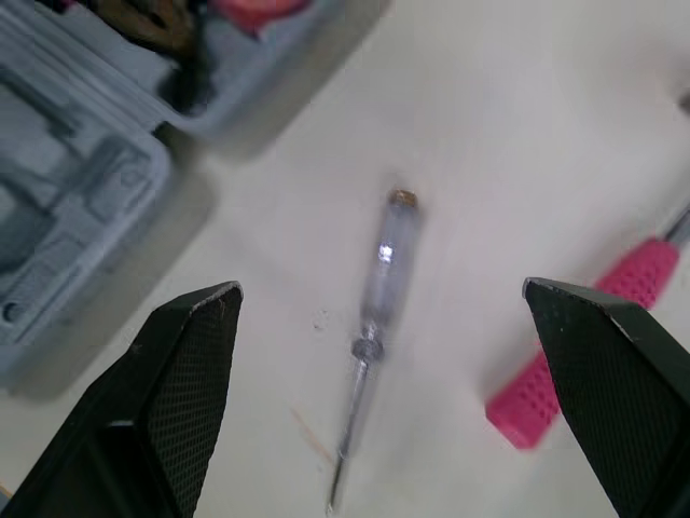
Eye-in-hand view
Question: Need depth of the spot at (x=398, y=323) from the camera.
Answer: 0.178 metres.

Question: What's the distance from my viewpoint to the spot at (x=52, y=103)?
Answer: 0.176 metres.

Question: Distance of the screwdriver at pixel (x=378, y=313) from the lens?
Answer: 0.179 metres.

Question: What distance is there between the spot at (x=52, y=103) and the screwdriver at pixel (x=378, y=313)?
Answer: 0.162 metres.

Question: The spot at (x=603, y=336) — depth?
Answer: 0.073 metres.

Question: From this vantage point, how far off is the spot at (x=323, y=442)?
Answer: 0.172 metres.

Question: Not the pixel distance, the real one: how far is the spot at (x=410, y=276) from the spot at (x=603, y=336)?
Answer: 0.109 metres.

